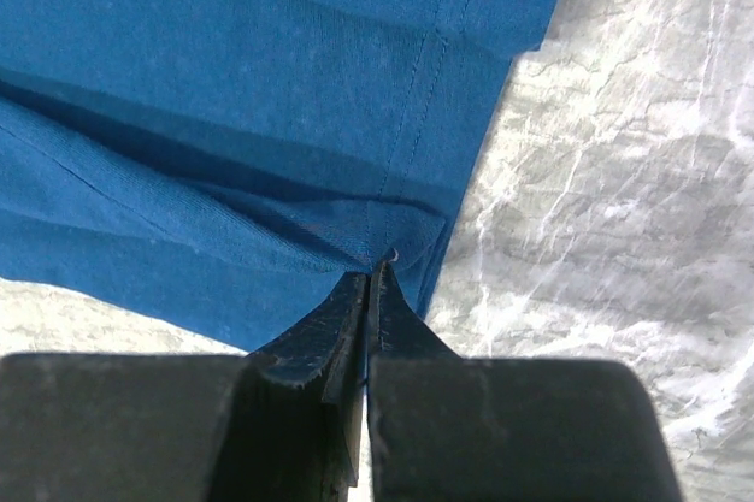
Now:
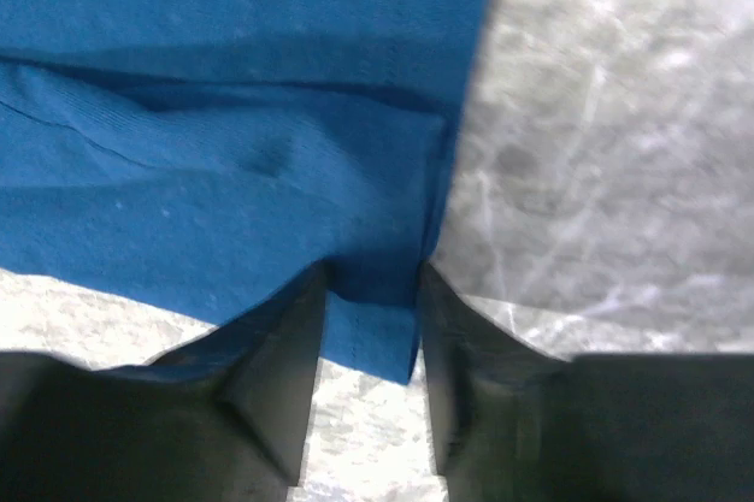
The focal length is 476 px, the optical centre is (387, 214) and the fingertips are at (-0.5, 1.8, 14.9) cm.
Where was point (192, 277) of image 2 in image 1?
[207, 306]
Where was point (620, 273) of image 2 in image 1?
[583, 316]
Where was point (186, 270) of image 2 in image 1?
[202, 300]
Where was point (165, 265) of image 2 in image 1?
[183, 294]
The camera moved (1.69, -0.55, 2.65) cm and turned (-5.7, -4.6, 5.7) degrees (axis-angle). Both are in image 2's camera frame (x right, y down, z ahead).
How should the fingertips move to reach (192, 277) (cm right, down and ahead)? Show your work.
In image 1: (207, 306)
Lens distortion: small
With the camera's turn undone = (207, 306) rotated by (5.7, 4.6, -5.7) degrees = (259, 271)
Shift in x = 259 − 192 = 67 px
Pixels from centre = 259 − 387 = -128 px
Depth = (focal length × move right − pixels from centre × move ahead) / shift = (476 × 1.69 − (-128) × 2.65) / 67 = (804.44 − (-339.2)) / 67 = 1143.64 / 67 = 17.1 cm
Right of the camera = (x − centre x) × depth / focal length = (192 − 387) × 17.1 / 476 = -7.0 cm
Down from the camera = (y − centre y) × depth / focal length = (277 − 214) × 17.1 / 476 = 2.3 cm
Offset = (right, down, depth) − fingertips = (-7.0, 2.3, 17.1) − (-0.5, 1.8, 14.9) = (-6.5, 0.5, 2.2) cm
Between the fingers? no
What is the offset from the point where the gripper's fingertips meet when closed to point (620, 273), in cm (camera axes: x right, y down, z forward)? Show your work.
In image 1: (583, 316)
Lens distortion: small
With the camera's turn undone = (583, 316) rotated by (5.7, 4.6, -5.7) degrees = (633, 248)
Shift in y = 248 − 273 = -25 px
Pixels from centre = 248 − 214 = 34 px
Depth = (focal length × move down − pixels from centre × move ahead) / shift = (476 × (-0.55) − 34 × 2.65) / (-25) = (-261.8 − 90.1) / (-25) = -351.9 / (-25) = 14.1 cm
Right of the camera = (x − centre x) × depth / focal length = (620 − 387) × 14.1 / 476 = 6.9 cm
Down from the camera = (y − centre y) × depth / focal length = (273 − 214) × 14.1 / 476 = 1.7 cm
Offset = (right, down, depth) − fingertips = (6.9, 1.7, 14.1) − (-0.5, 1.8, 14.9) = (7.4, -0.1, -0.8) cm
Between the fingers? no
